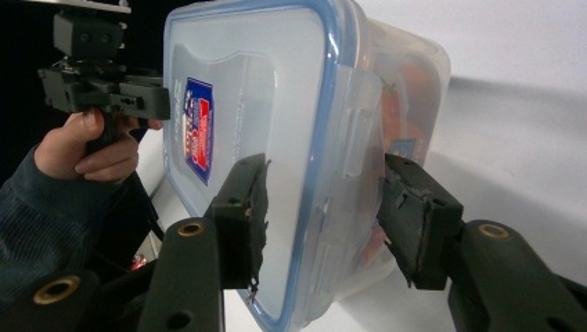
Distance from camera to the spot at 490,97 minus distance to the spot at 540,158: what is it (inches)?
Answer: 1.0 inches
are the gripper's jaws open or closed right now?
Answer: the gripper is open, with its jaws on either side of the container.
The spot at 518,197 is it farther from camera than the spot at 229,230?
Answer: yep
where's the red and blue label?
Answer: it's on the lid of the clear plastic container.
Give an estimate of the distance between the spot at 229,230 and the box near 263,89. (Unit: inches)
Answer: 2.0 inches
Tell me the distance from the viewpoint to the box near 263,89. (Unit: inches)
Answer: 3.9 inches
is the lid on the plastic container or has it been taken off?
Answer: the lid is on the container.
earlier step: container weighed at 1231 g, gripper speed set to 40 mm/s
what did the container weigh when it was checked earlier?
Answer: it weighed 1231 g.
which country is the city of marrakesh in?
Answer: morocco
